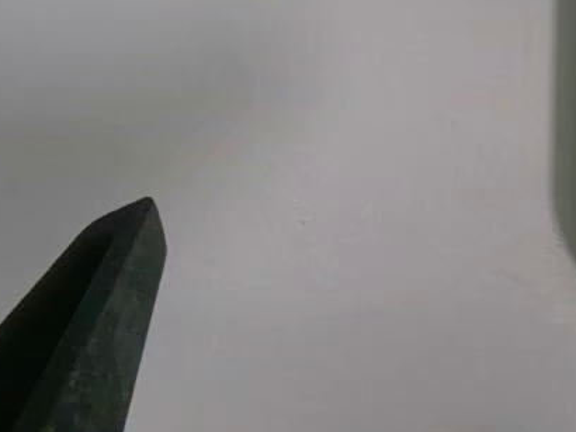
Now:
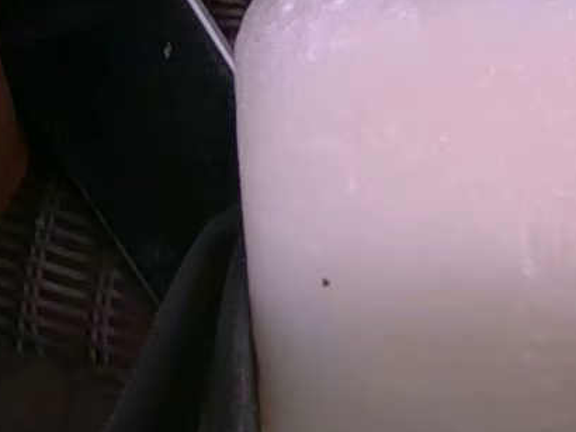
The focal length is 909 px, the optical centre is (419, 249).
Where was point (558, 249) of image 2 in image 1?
out of view
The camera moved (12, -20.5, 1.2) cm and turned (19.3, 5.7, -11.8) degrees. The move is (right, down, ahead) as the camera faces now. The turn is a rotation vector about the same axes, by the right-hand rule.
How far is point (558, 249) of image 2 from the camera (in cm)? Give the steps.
Match in image 1: out of view, so can't triangulate
Estimated depth ≈ 9.7 cm
